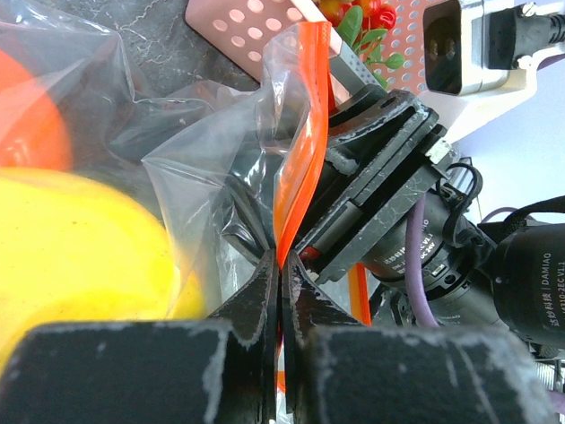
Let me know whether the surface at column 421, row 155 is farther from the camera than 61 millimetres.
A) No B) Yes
B
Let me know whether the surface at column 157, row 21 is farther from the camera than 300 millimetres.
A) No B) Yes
A
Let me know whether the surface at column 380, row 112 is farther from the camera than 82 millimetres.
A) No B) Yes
B
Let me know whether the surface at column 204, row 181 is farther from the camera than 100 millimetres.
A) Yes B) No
A
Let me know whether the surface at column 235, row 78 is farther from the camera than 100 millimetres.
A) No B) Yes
B
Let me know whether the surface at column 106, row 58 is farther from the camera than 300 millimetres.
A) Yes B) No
B
